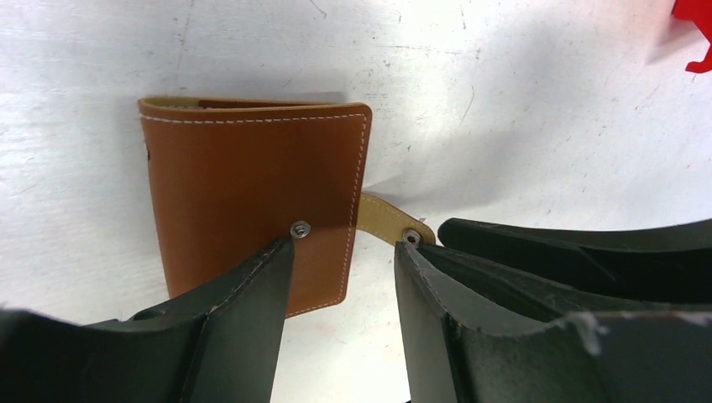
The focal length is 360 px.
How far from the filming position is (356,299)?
0.226 meters

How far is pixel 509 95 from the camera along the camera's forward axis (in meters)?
0.193

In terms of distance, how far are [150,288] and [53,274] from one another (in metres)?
0.034

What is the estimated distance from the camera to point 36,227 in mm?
121

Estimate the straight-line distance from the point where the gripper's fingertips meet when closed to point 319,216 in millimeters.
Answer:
16

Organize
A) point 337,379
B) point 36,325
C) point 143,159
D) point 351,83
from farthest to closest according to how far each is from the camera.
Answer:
point 337,379 → point 351,83 → point 143,159 → point 36,325

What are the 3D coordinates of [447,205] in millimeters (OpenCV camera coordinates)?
(56, -1, 218)

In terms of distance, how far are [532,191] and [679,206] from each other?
0.318 meters

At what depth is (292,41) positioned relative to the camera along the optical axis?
0.128m

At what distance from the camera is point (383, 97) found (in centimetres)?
15.7

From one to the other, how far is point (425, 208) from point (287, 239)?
94 mm

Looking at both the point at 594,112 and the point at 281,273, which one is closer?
the point at 281,273

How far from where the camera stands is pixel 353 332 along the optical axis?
243 millimetres

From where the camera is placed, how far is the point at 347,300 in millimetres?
222

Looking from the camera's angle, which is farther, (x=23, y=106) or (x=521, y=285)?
(x=521, y=285)

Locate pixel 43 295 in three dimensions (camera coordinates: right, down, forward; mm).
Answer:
(-116, 33, 133)

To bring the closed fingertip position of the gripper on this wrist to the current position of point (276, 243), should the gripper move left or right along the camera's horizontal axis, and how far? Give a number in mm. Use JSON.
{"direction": "left", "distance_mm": 23}

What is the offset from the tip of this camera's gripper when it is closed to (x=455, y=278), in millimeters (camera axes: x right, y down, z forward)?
(46, 12, -2)

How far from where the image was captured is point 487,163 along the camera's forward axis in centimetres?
21.5

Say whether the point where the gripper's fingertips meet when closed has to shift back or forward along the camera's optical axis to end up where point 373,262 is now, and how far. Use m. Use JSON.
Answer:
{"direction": "forward", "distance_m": 0.064}

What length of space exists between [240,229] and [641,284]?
0.500 feet

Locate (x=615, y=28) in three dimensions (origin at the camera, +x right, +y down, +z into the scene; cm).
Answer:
(15.0, -10.2, 20.6)

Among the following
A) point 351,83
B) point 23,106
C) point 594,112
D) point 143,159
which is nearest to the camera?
point 23,106

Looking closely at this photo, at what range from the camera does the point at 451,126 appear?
18.6 cm

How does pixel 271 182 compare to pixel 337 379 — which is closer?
pixel 271 182

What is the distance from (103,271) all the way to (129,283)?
1.1 cm

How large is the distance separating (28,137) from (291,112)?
0.257 feet
